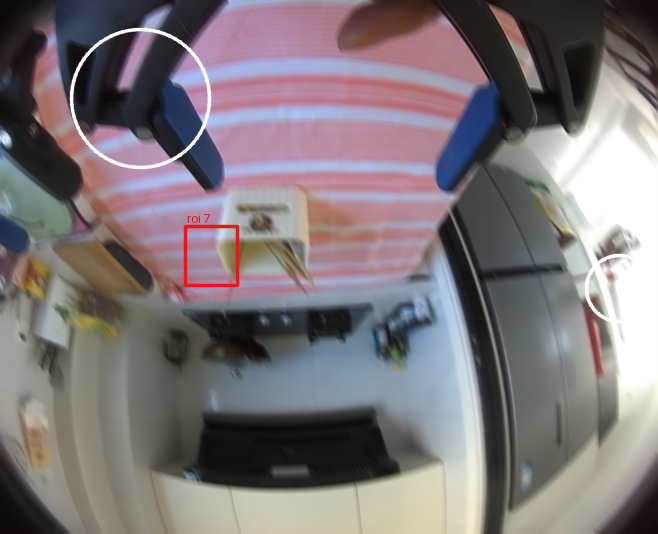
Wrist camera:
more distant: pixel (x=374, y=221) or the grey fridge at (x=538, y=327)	the grey fridge at (x=538, y=327)
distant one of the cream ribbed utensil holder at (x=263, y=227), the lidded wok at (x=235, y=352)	the lidded wok
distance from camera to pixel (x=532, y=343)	768 mm
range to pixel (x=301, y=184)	464 mm
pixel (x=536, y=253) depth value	1007 mm
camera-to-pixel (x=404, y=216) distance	578 mm
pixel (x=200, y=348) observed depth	1234 mm
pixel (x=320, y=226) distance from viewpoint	586 mm
